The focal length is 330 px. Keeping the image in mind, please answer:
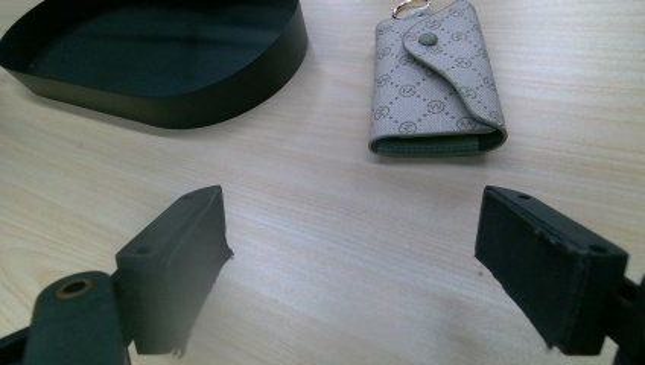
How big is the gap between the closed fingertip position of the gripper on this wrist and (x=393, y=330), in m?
0.060

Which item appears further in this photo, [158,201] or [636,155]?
[158,201]

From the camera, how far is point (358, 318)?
0.137m

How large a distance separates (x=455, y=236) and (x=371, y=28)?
174mm

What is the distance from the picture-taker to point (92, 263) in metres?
0.176

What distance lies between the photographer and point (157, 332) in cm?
6.7

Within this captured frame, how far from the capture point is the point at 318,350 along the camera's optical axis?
0.435 ft

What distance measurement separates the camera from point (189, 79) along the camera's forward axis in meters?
0.252

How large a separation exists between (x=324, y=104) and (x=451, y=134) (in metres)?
0.085

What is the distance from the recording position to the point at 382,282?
0.470 ft

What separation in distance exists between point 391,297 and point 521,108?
0.416 ft

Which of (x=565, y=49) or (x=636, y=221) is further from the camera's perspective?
(x=565, y=49)

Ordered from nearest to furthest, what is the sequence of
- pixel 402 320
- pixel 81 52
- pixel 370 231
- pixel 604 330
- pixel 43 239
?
1. pixel 604 330
2. pixel 402 320
3. pixel 370 231
4. pixel 43 239
5. pixel 81 52

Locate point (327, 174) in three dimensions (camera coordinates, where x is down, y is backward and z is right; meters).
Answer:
(-0.004, -0.181, 0.003)

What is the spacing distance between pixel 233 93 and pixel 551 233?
0.184 meters

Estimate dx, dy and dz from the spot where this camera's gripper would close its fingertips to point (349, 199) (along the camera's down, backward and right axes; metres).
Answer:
(0.003, -0.057, 0.005)

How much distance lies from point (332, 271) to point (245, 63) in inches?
6.93

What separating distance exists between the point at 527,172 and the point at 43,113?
0.347 metres

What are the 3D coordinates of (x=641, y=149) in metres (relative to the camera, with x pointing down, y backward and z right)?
(-0.015, -0.155, 0.150)

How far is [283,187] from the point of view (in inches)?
7.14

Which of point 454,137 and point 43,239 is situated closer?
point 454,137

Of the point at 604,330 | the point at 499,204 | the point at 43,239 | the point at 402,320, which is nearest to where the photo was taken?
the point at 604,330

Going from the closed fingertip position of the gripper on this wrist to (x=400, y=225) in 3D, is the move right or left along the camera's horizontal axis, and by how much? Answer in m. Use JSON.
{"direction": "right", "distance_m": 0.028}

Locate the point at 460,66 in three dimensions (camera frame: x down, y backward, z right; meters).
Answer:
(-0.060, -0.170, 0.071)

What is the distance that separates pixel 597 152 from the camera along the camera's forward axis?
15.8cm

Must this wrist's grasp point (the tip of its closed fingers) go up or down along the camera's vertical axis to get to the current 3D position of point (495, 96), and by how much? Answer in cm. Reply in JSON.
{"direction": "up", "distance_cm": 4.8}

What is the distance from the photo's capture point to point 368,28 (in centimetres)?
24.9
